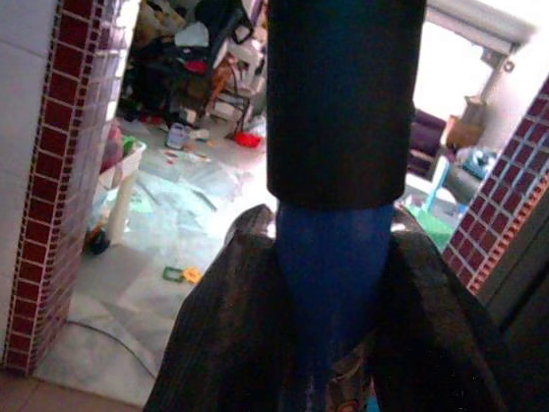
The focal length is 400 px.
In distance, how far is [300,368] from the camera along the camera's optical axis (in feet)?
0.245

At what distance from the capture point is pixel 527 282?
0.823 m

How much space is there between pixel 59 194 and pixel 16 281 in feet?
0.776

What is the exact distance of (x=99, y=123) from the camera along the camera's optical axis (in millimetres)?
801

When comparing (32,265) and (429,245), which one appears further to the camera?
(32,265)

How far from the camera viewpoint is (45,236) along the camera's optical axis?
79.1 centimetres

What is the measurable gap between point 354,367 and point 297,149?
1.67 inches

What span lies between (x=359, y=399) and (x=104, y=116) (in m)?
0.856

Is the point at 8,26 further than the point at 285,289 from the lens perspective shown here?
Yes

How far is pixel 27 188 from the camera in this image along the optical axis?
2.505 ft

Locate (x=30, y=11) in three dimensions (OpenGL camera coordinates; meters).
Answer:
(-0.389, 0.311, -0.636)

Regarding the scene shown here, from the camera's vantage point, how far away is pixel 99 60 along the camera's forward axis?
0.692m

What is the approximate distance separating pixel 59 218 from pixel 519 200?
3.050 ft

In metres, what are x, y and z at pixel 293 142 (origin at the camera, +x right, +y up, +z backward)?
(0.003, 0.010, -0.061)

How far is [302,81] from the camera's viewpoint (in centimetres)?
5.8

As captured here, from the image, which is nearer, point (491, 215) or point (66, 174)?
point (66, 174)

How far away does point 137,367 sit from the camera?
3.440 ft
